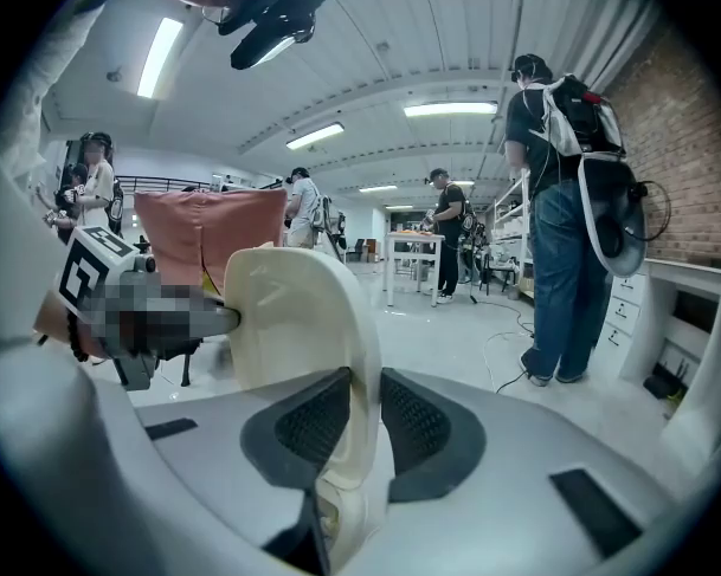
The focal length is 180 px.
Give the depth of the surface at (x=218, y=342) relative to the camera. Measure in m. 1.06 m
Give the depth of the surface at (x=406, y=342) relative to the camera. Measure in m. 1.20 m
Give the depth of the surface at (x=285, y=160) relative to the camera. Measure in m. 3.75 m
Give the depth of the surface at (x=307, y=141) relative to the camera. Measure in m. 2.56 m
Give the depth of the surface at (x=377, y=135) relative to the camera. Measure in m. 2.93 m
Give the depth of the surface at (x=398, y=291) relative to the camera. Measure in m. 2.63 m
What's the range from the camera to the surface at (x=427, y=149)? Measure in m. 3.14 m
